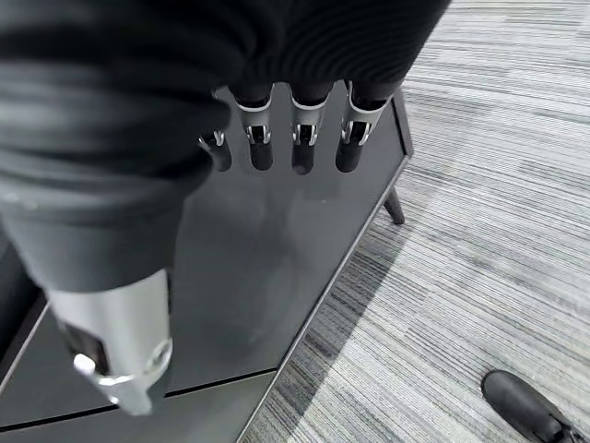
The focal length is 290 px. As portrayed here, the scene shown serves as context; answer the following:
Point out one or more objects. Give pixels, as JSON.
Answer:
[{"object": "dark cabinet", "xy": [268, 269]}]

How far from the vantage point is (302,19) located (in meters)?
0.07

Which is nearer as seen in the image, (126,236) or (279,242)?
(126,236)

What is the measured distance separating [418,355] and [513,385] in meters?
0.14

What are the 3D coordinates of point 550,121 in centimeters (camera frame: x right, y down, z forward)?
(53.7, -22.6, 57.9)

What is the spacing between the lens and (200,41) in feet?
0.18

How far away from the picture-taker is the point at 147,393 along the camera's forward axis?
3.07 inches

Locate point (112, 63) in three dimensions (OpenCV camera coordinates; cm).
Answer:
(-2.7, -2.7, 4.7)

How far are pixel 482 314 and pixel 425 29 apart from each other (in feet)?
1.97

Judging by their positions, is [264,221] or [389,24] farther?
[264,221]

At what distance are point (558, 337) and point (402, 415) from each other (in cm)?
29.2

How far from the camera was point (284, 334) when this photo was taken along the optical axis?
1.324 ft

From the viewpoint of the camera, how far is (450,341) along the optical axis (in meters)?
0.55

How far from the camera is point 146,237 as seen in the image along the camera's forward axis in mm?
64

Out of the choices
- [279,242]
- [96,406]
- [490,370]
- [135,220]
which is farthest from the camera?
[490,370]

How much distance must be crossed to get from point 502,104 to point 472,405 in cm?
60.9

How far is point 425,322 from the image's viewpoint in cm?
57.4

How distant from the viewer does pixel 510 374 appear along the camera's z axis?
18.91 inches
